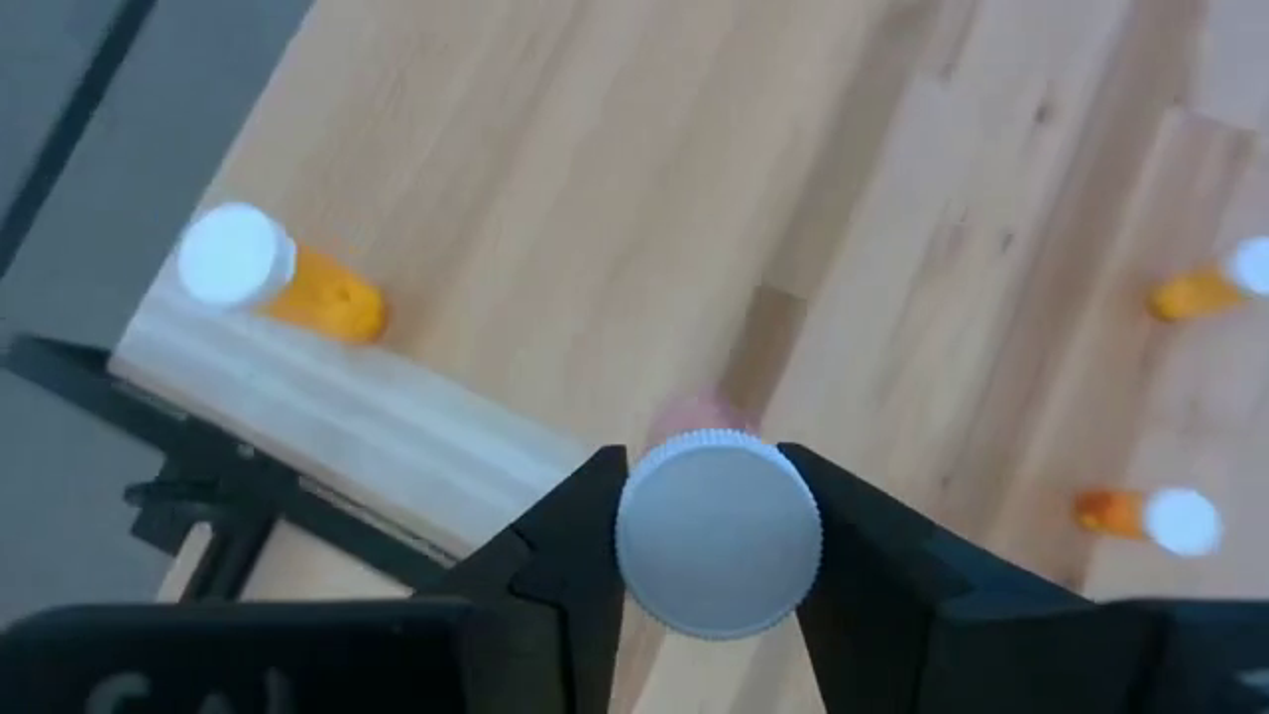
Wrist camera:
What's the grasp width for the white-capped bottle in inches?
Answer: Best guess: 1.1 inches.
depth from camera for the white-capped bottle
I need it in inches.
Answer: 3.1 inches, roughly.
